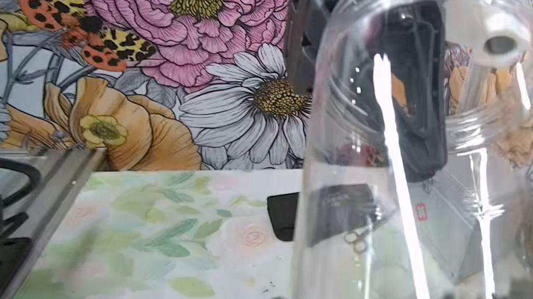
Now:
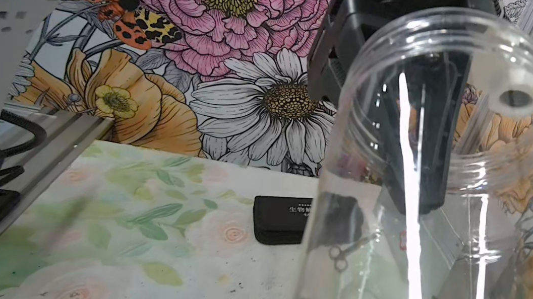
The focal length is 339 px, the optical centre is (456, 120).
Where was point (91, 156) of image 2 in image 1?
[93, 189]
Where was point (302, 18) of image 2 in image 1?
[276, 8]
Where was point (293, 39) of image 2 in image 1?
[271, 31]
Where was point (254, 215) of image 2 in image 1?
[270, 215]
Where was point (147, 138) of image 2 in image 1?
[145, 160]
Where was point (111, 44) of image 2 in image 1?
[84, 72]
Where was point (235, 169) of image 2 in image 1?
[241, 175]
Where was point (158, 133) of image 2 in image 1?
[154, 153]
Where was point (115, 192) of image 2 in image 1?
[126, 219]
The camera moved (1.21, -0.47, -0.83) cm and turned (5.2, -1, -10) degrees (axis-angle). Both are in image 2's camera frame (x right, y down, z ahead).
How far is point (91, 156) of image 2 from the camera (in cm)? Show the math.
Match in image 1: (93, 189)
Lens distortion: small
Corrected for the turn = (93, 189) rotated by (-5.2, 1, 10) degrees = (91, 156)
Shift in x = 91 − 91 = 0 px, too small to triangulate
Estimated depth ≈ 52.4 cm
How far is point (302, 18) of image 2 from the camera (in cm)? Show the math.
Match in image 1: (276, 8)
Lens distortion: small, but non-square pixels can throw off triangulation
Estimated depth ≈ 63.9 cm
